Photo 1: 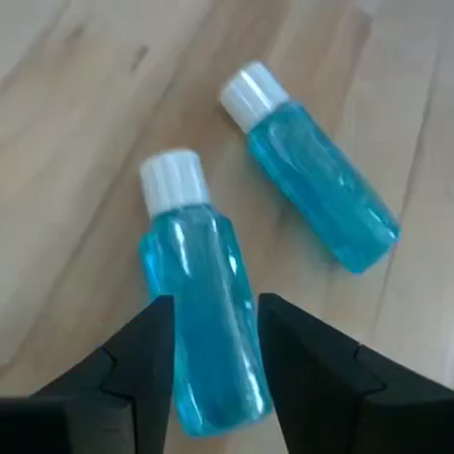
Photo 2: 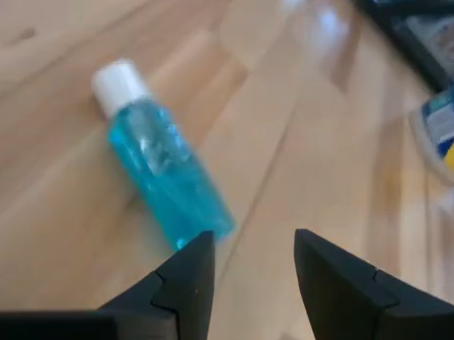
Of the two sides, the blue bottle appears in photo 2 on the left.
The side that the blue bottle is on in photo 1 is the right.
